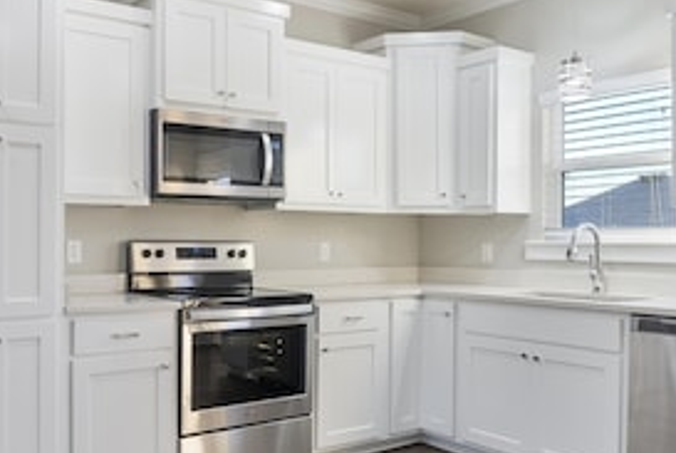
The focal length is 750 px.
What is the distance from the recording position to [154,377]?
326 cm

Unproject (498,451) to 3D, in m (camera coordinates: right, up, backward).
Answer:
(0.81, -1.16, -3.90)

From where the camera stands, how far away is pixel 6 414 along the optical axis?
110 inches

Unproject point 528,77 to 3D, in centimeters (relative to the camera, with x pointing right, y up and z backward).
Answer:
(110, 87, -454)

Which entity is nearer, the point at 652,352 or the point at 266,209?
the point at 652,352

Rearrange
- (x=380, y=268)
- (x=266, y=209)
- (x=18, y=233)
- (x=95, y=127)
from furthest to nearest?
(x=380, y=268) > (x=266, y=209) > (x=95, y=127) > (x=18, y=233)

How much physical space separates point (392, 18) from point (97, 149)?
2489 millimetres

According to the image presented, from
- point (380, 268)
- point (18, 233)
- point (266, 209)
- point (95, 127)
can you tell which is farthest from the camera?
point (380, 268)

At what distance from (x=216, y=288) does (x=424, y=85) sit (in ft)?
5.77

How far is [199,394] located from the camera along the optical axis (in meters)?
3.40

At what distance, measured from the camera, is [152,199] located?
356 centimetres

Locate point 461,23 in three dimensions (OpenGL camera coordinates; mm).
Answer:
(790, 1331, -5039)

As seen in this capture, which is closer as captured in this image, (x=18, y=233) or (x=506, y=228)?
(x=18, y=233)

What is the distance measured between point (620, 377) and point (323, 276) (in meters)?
1.85

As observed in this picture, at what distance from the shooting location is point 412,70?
4.59m

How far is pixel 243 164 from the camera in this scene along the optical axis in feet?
12.5

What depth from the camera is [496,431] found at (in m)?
3.90

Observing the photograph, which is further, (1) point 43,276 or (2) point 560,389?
(2) point 560,389

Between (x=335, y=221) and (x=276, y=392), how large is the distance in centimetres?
137

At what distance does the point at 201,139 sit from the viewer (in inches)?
144

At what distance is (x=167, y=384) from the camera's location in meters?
3.30

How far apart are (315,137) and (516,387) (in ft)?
5.61

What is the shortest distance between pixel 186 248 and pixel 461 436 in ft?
5.88
